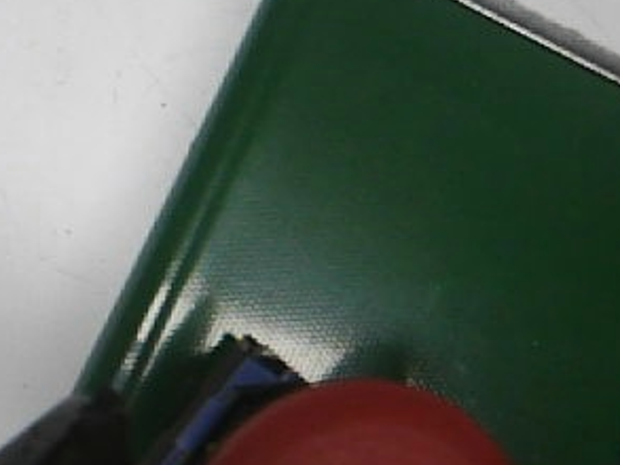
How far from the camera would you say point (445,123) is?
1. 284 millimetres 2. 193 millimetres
2
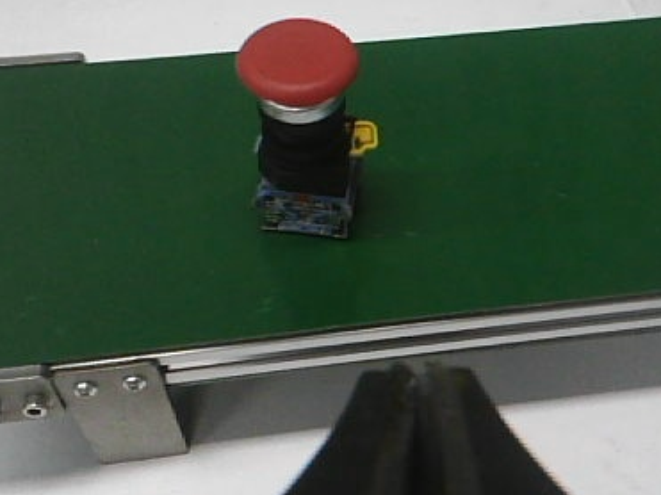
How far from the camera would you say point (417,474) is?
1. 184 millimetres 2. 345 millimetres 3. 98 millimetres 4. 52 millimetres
3
